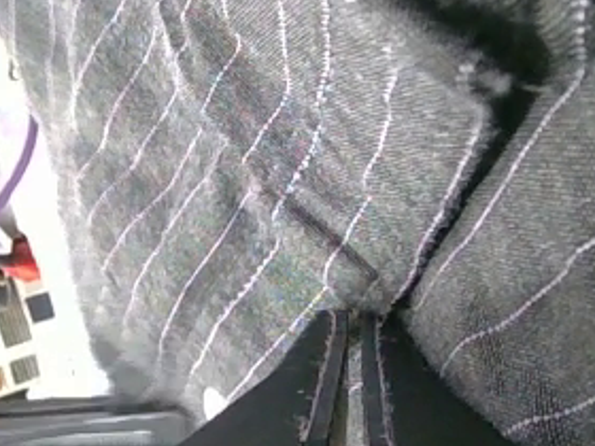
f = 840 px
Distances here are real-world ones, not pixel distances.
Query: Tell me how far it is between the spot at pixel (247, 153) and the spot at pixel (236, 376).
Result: 2.1 inches
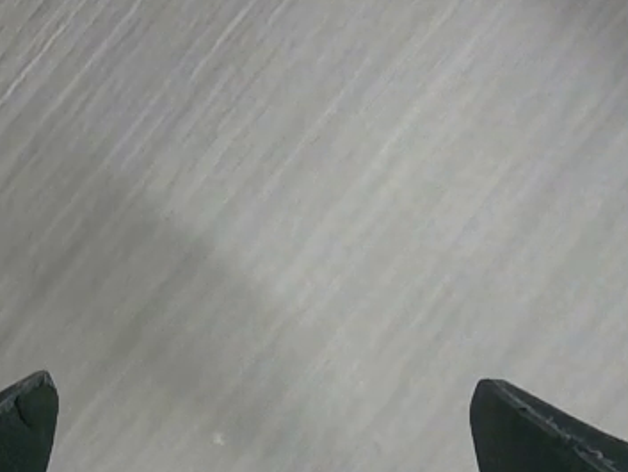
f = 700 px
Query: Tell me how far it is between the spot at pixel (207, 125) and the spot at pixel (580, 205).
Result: 6.9 inches
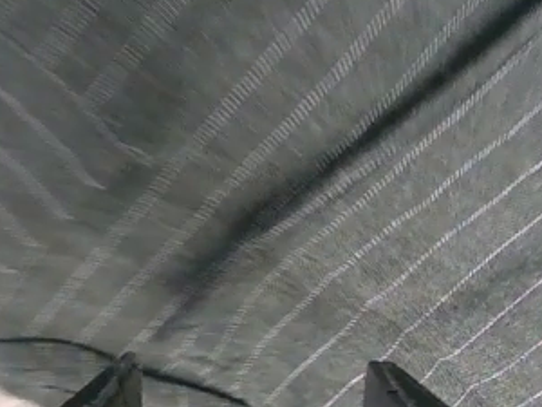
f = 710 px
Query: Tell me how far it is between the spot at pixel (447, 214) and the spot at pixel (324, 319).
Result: 1.6 inches
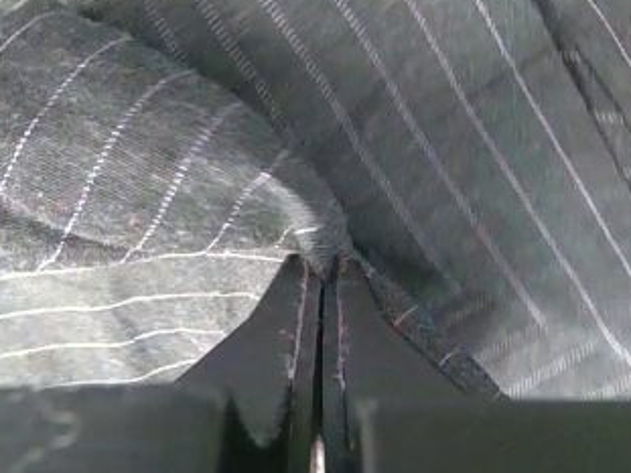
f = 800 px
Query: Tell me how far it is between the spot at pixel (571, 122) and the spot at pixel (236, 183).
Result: 2.7 inches
